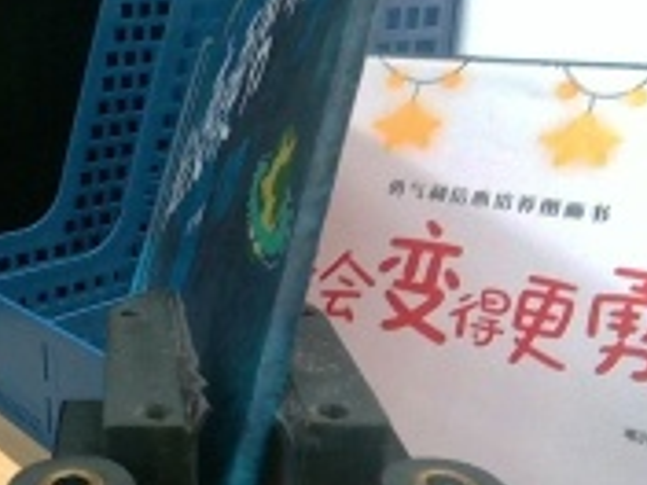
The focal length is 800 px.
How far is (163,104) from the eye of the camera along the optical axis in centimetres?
56.6

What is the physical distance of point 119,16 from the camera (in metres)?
0.616

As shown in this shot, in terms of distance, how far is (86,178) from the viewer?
623mm

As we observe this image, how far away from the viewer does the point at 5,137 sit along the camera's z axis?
1340 millimetres

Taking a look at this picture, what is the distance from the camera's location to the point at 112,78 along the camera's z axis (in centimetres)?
62.2

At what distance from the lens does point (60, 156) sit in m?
1.439

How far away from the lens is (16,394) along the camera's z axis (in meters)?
0.471

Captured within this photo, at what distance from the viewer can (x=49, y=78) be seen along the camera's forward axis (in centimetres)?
138.1

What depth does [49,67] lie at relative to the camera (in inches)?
54.23
